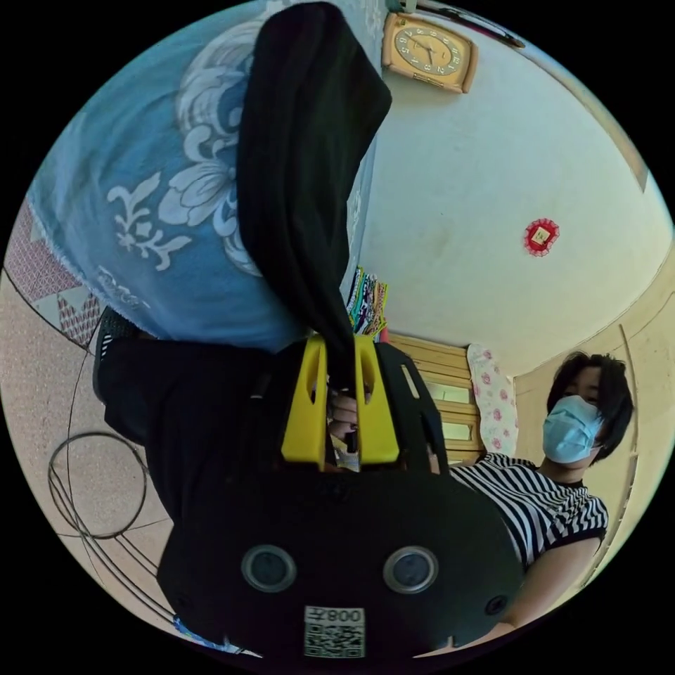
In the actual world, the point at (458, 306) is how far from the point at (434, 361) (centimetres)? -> 75.0 cm
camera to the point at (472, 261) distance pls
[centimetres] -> 122.9 cm
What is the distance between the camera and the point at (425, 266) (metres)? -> 1.408 m
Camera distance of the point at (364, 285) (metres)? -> 1.313 m
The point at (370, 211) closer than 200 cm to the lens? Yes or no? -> yes
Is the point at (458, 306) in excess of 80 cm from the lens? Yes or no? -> yes
